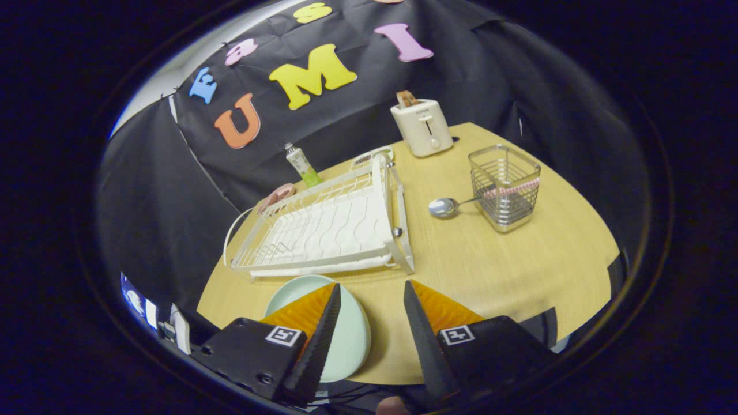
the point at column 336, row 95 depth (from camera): 63.4 centimetres.
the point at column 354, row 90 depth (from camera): 61.7 centimetres.
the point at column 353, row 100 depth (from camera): 65.2 centimetres.
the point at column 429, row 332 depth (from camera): 7.2 centimetres.
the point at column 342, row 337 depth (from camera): 18.4 centimetres.
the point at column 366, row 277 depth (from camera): 26.3 centimetres.
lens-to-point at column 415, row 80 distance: 57.1 centimetres.
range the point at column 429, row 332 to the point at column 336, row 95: 87.5 centimetres.
